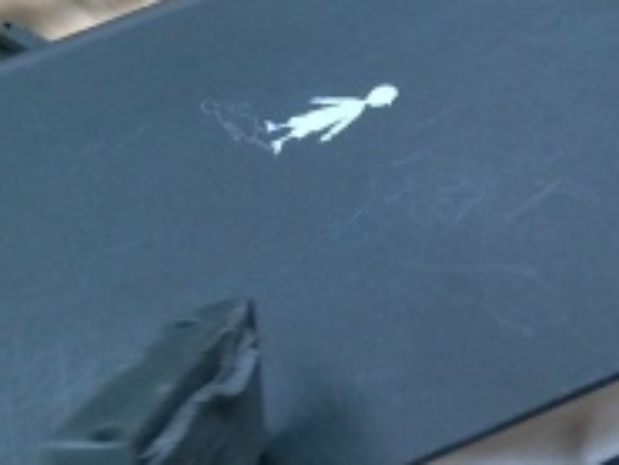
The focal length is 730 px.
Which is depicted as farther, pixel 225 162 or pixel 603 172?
pixel 225 162

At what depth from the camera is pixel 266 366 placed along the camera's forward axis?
4.53 inches

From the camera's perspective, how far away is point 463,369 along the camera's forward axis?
0.370ft

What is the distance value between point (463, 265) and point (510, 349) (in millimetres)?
19

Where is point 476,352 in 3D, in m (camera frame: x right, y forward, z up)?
(0.027, 0.114, -0.019)

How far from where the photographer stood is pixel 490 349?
11.3 cm

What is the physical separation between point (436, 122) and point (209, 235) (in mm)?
51

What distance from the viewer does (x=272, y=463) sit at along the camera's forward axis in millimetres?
100

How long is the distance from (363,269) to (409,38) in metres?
0.07

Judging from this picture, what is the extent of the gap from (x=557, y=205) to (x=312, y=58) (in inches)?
2.82

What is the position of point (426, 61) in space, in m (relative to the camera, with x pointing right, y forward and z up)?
(0.026, 0.162, 0.038)

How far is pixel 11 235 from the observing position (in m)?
0.16

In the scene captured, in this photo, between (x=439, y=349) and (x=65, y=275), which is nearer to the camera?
(x=439, y=349)

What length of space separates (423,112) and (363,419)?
6.9 cm

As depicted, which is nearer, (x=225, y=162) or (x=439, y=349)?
(x=439, y=349)

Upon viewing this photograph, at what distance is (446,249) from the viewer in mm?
128

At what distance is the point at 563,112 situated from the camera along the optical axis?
0.14 metres

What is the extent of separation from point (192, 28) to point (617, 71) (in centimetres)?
10.5

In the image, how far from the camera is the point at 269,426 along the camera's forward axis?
0.340 feet

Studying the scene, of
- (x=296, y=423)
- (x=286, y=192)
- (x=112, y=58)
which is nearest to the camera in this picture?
(x=296, y=423)

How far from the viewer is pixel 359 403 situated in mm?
115

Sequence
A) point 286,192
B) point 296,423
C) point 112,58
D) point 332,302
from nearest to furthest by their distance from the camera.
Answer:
1. point 296,423
2. point 332,302
3. point 286,192
4. point 112,58

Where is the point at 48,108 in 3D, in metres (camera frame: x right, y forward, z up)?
(-0.060, 0.187, 0.029)
